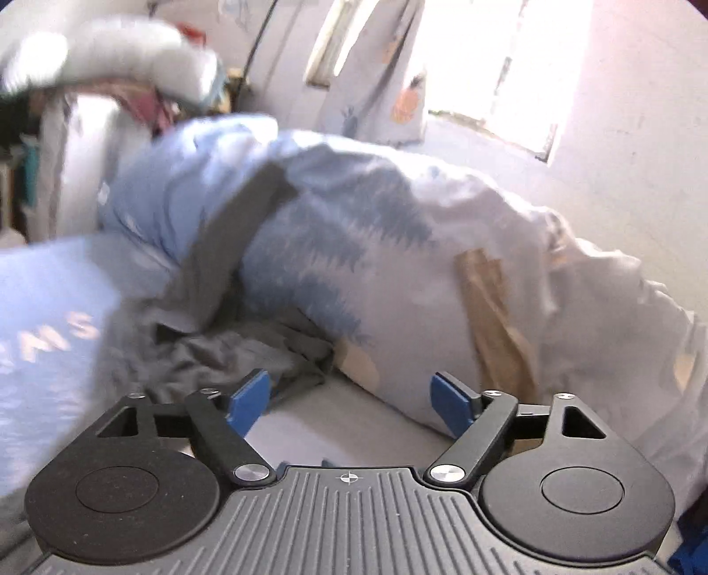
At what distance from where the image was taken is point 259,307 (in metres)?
0.424

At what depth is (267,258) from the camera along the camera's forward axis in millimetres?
414

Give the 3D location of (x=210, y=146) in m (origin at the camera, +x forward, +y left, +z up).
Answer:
(0.510, 0.245, 0.264)

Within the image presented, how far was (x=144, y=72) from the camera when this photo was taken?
64.3cm

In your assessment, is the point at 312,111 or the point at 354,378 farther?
the point at 312,111

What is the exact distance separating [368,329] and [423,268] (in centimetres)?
9.4

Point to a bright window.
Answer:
[500, 66]

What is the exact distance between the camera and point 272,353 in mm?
359

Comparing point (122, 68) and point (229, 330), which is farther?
point (122, 68)

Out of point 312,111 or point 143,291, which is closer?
point 143,291

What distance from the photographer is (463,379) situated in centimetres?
34.3

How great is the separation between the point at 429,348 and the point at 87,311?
1.492ft

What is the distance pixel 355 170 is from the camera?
44.0 cm

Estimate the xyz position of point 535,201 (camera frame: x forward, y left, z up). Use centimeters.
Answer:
(86.1, -56.1, 28.3)

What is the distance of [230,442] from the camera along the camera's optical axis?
6.5 centimetres

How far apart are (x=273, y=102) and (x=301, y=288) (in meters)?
1.054

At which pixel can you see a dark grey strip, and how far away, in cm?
(239, 229), 42.0 cm

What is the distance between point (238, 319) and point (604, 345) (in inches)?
19.38

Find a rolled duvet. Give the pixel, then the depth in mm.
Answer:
(398,247), 386 mm

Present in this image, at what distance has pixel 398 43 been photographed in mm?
796
